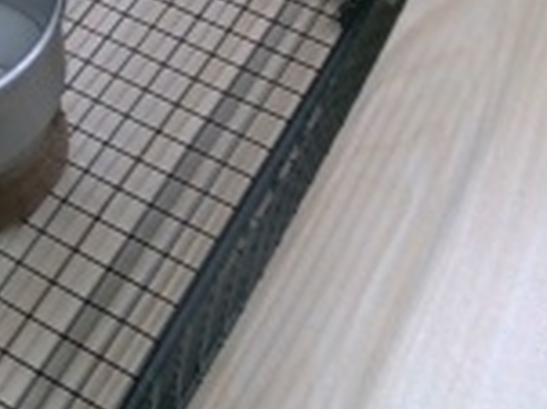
What's the depth to the round cork coaster at column 1, row 204? Use inches. Use a full sentence.
Along the camera's viewing axis, the round cork coaster at column 1, row 204 is 9.3 inches out.
Need depth of the spot at column 222, row 186 from the camera. Use inches. Use a full sentence.
Along the camera's viewing axis, the spot at column 222, row 186 is 10.9 inches out.
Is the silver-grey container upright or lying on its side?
It is standing upright.
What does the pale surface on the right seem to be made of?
Light wood or wood-effect laminate
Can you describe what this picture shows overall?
A dark wire grid with a raised dark edge sits over a pale surface with a wood-like grain. On the left, part of a round silver-grey container with a brown base is in view. The right side is a plain stretch of light, grainy surface, and the whole picture is rather blurry.
